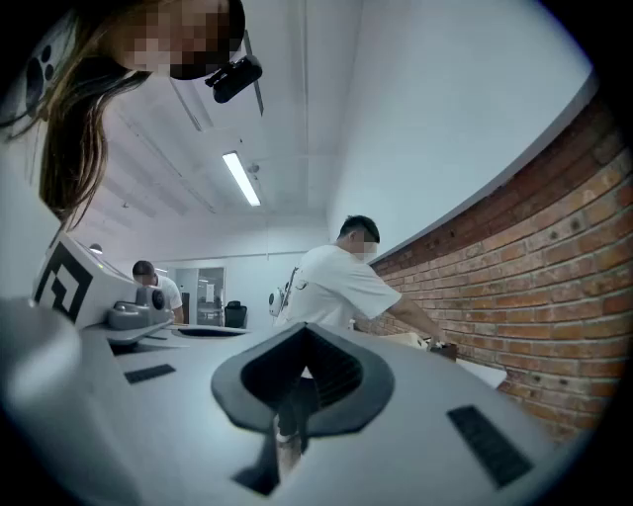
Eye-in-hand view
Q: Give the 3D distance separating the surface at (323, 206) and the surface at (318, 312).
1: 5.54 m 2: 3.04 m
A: 2
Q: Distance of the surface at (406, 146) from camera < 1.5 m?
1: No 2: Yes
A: 2
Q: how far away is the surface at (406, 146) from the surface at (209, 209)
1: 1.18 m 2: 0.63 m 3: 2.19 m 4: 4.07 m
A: 4
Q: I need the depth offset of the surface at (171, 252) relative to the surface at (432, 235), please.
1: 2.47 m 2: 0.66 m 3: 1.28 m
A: 1
